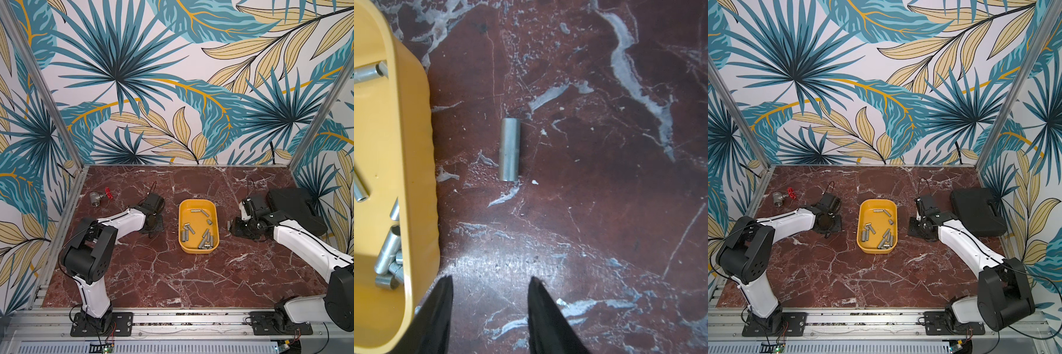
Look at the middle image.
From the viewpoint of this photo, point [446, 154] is 18.0 cm away.
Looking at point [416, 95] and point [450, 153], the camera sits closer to point [416, 95].
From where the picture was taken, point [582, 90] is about 17.0 cm away.
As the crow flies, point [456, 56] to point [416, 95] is 5.9 cm.
